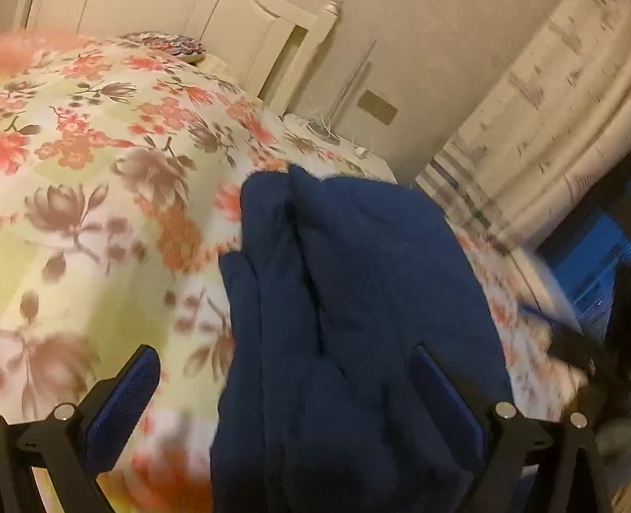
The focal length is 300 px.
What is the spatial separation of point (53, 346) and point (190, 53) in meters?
0.993

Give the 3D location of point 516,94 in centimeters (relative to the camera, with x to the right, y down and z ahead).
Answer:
(80.5, -62.8, 87.5)

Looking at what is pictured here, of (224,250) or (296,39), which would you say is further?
(296,39)

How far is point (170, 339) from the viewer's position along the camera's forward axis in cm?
19.2

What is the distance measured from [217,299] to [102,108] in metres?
0.246

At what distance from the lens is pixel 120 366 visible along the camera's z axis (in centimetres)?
15.0

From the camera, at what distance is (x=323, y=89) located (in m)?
1.154

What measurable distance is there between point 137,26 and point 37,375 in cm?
137.4

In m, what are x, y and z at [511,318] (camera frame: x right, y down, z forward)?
(0.432, 0.131, 0.555)

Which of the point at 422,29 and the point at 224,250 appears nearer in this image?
the point at 224,250

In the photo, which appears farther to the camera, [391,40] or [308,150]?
[391,40]

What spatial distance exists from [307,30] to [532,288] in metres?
1.174

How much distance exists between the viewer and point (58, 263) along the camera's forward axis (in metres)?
0.145

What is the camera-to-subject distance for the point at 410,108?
1.215m

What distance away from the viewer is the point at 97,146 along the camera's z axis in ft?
0.688

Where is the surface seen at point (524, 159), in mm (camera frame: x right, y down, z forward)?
(736, -335, 837)

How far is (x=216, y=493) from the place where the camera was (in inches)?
5.17

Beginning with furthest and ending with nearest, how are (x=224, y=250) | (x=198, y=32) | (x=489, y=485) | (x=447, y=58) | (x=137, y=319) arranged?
(x=447, y=58), (x=198, y=32), (x=224, y=250), (x=137, y=319), (x=489, y=485)

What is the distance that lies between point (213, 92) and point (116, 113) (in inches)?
8.24

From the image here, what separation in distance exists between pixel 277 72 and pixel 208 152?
3.189 feet

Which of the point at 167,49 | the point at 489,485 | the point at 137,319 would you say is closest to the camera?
the point at 489,485

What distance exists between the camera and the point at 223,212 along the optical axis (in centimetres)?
31.0

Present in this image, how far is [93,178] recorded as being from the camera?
0.191 m
